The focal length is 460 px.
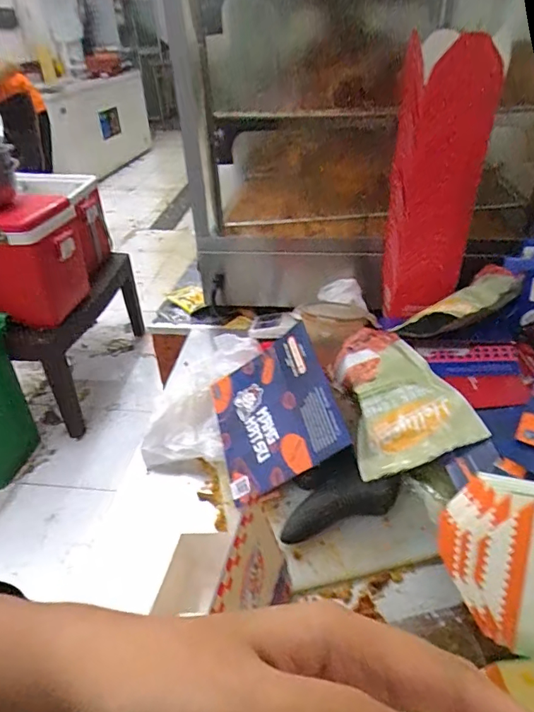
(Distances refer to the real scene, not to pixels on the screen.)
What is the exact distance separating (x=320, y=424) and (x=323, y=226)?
0.466m

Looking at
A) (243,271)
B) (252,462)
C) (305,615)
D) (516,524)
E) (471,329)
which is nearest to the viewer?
(305,615)

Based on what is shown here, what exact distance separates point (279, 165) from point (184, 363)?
468 mm

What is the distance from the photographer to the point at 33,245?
65.78 inches

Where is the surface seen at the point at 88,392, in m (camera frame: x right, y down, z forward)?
(-0.816, 0.166, 2.106)

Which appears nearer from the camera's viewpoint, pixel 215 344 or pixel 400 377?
pixel 400 377

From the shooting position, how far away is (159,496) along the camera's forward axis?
591 mm

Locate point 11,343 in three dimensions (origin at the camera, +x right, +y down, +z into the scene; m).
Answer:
(-0.949, -0.048, 1.710)

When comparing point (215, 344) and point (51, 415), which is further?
point (51, 415)

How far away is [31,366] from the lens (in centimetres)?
231.0

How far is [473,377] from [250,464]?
0.984 feet

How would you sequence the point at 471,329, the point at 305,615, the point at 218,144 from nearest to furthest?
the point at 305,615, the point at 471,329, the point at 218,144

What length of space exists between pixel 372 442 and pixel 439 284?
341 millimetres

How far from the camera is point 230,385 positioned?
0.615m

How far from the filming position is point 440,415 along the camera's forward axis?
19.75 inches

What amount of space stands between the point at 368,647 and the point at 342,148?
1.029 meters

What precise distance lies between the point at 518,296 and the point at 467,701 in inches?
25.71

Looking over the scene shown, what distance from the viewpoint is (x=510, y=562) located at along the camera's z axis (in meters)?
0.310

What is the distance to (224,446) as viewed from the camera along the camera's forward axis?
0.582 m

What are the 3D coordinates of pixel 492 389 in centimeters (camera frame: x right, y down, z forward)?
(26.7, 4.0, 54.7)

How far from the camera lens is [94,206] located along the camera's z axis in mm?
2108

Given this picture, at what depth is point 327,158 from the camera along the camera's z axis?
3.290ft
